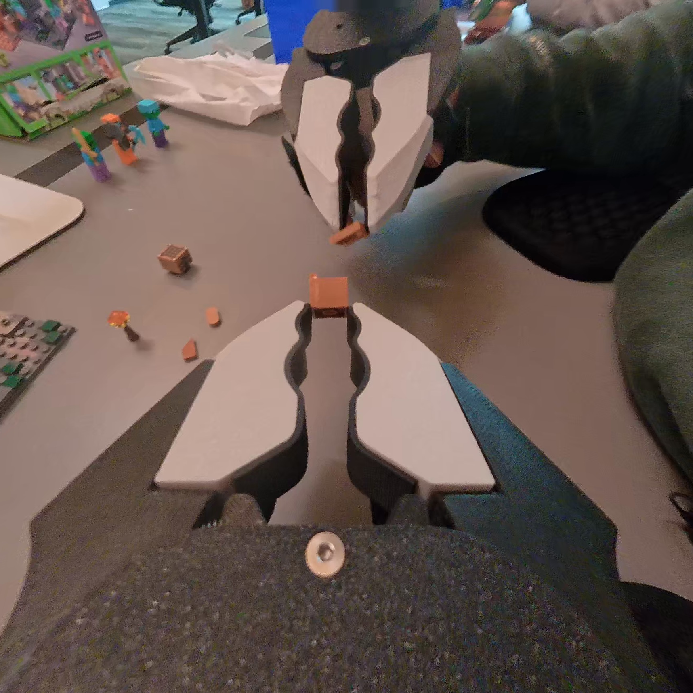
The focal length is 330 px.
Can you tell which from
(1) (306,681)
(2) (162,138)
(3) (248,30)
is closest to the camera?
(1) (306,681)

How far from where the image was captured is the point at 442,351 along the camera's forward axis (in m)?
0.21

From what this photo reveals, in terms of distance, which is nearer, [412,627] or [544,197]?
[412,627]

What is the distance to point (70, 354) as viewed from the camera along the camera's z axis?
19.7 centimetres

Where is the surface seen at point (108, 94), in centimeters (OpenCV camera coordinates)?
(-33.9, -35.8, 42.3)

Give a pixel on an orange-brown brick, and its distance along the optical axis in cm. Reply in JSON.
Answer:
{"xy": [328, 293], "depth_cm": 13.2}

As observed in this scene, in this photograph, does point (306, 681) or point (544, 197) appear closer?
point (306, 681)

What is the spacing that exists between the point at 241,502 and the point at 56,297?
0.26 meters

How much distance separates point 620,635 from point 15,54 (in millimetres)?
612

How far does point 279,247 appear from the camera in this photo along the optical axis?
26.5cm

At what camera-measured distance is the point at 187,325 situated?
0.705 feet

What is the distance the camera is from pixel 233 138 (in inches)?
14.84

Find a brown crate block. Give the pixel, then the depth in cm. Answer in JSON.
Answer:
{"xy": [174, 257], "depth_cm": 22.9}

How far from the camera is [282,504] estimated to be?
0.517ft

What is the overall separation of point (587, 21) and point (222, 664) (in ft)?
3.36

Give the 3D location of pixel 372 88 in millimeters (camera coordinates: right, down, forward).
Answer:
(12, -126, 151)

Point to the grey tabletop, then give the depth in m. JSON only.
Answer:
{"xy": [468, 320], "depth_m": 0.229}

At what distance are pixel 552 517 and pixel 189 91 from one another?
54.7 centimetres

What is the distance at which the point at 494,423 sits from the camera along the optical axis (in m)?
0.08

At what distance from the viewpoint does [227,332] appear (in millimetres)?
213
